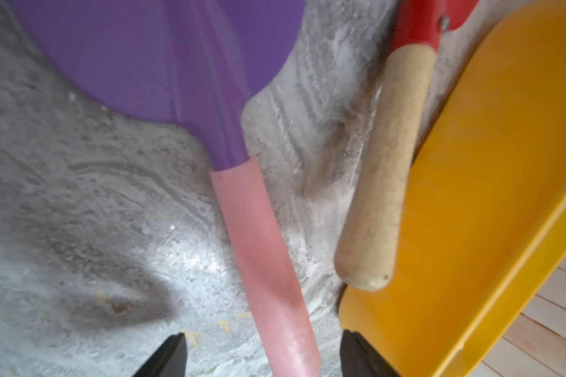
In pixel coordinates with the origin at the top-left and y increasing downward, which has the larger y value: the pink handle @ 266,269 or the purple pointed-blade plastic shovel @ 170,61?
The pink handle.
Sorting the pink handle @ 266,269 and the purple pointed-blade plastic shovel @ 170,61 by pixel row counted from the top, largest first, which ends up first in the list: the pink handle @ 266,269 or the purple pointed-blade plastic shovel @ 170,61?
The pink handle.
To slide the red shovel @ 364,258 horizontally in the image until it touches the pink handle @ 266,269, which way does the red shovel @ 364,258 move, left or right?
Left.
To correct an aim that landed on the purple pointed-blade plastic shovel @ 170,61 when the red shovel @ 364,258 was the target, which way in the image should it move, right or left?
Right.
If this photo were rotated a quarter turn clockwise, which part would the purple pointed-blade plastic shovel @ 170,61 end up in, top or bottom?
Top.
